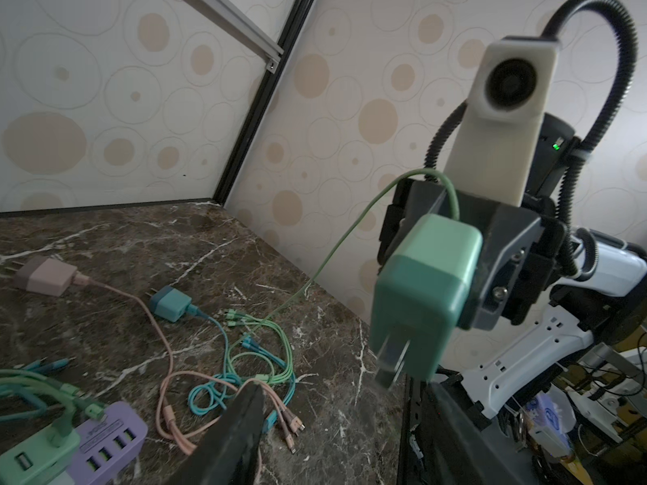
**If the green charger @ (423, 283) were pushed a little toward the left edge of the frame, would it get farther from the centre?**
No

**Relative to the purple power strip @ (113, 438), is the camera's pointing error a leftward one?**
No

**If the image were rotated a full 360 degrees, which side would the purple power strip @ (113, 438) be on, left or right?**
Left

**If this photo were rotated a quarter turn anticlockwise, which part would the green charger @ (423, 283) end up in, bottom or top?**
Top

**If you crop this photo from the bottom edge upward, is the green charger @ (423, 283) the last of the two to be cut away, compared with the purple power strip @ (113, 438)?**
Yes

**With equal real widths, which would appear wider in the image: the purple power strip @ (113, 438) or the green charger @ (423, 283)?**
The green charger

